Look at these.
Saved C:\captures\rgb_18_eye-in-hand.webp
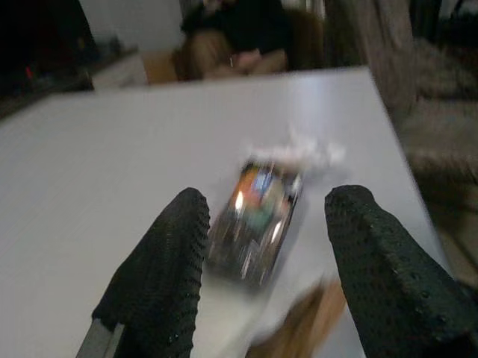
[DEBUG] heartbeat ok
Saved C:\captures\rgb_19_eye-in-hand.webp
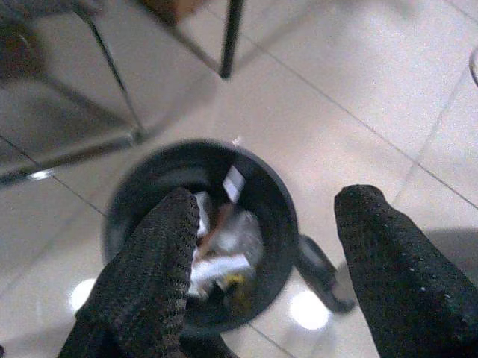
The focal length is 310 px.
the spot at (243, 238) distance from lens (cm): 49.6
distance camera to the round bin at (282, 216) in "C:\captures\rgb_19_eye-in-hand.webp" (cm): 44.0
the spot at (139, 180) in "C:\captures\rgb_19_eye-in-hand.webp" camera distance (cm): 40.7
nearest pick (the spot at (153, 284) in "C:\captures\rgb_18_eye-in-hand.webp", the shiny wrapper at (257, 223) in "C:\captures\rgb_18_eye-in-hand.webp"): spot at (153, 284) in "C:\captures\rgb_18_eye-in-hand.webp"
